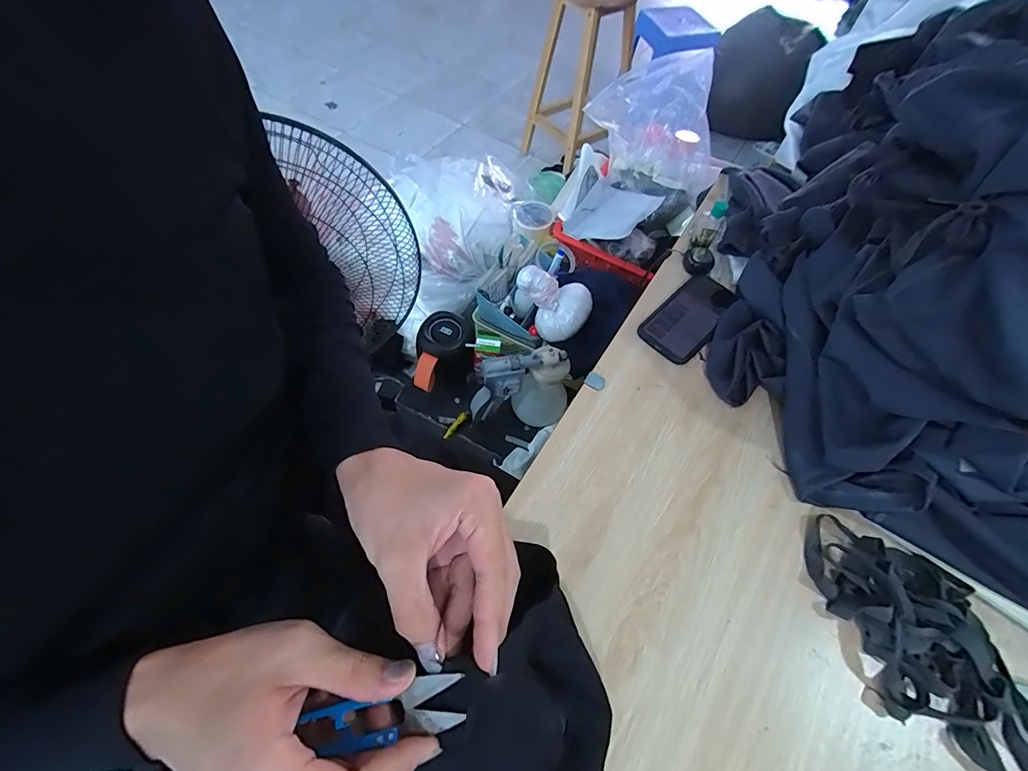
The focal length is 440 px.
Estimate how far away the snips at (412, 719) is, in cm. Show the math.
Endpoints: (297, 720), (463, 677)
True size ≈ 9.6 cm
Apparent size = √((463 − 297)² + (720 − 677)²) = 171 px
Distance = focal length × true size / apparent size = 440 × 9.6 / 171 = 24.7 cm
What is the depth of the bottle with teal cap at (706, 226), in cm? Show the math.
Endpoints: (724, 200), (695, 248)
True size ≈ 8.0 cm
Apparent size = √((724 − 695)² + (248 − 200)²) = 56 px
Distance = focal length × true size / apparent size = 440 × 8.0 / 56 = 62.9 cm
